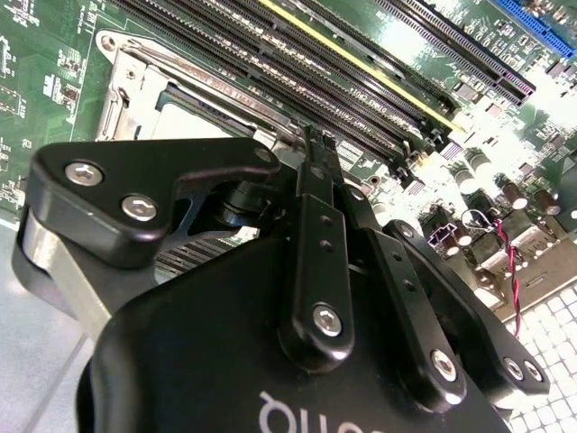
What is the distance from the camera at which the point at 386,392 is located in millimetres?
70

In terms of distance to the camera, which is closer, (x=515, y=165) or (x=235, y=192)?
(x=235, y=192)

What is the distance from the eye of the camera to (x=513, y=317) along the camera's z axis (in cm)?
16.8

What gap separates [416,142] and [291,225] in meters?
0.08

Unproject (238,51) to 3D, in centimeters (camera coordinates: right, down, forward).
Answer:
(-1.9, -6.3, 13.8)

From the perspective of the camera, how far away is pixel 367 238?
0.11 metres

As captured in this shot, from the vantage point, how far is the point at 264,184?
11.6 centimetres

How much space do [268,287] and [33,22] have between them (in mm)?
145

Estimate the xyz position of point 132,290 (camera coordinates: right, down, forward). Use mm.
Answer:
(-31, 15, 73)

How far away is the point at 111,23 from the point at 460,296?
0.518ft

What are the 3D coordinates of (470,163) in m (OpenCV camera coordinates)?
(0.083, -0.023, 0.161)

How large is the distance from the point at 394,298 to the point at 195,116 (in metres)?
0.11

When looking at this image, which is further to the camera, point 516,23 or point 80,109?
point 80,109

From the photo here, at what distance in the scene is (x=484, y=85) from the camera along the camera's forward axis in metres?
0.14

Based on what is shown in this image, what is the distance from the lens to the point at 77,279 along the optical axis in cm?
7.1

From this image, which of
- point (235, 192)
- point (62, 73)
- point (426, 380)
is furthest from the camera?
point (62, 73)

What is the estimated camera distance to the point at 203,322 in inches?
2.52

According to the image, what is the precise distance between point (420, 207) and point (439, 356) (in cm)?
11.6

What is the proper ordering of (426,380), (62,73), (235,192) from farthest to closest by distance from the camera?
(62,73), (235,192), (426,380)

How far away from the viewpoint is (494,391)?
0.286 feet

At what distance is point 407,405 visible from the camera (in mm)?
69

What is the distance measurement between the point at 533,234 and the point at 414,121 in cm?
8.1

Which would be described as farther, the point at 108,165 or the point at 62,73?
the point at 62,73
